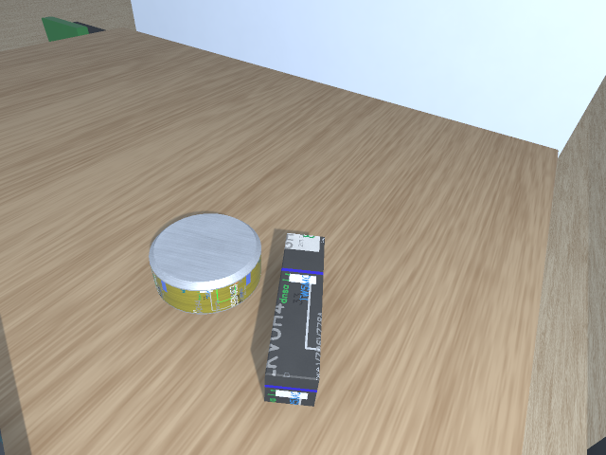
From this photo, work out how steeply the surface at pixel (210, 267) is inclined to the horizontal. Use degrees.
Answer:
0°
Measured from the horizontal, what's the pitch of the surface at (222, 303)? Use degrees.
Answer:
90°
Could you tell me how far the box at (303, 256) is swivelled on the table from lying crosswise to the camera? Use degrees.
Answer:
86°
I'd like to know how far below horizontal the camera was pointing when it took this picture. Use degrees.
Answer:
40°
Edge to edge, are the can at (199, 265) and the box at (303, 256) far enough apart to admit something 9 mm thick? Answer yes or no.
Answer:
yes
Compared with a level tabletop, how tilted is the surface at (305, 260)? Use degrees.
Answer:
0°
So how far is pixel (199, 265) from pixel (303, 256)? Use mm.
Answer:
78 mm
